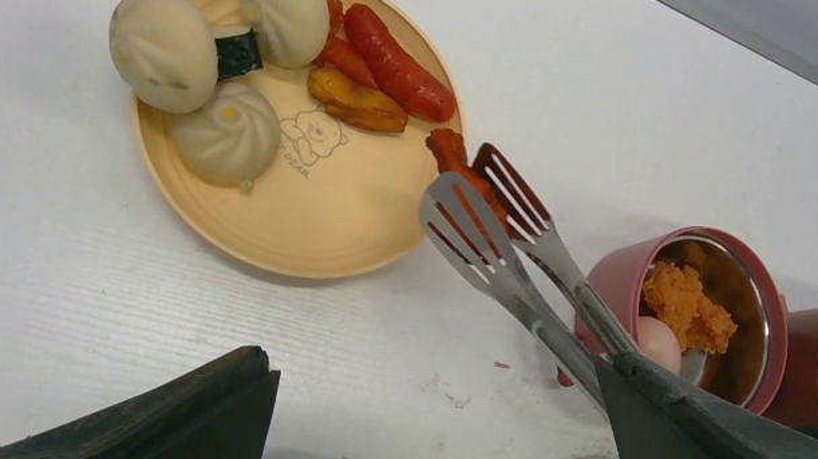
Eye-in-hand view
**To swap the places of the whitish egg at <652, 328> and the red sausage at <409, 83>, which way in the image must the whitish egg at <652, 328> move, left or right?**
left

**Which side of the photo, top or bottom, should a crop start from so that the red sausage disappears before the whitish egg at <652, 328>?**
top

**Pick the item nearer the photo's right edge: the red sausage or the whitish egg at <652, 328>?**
the whitish egg

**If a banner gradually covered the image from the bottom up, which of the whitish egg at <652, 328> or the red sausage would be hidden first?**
the whitish egg

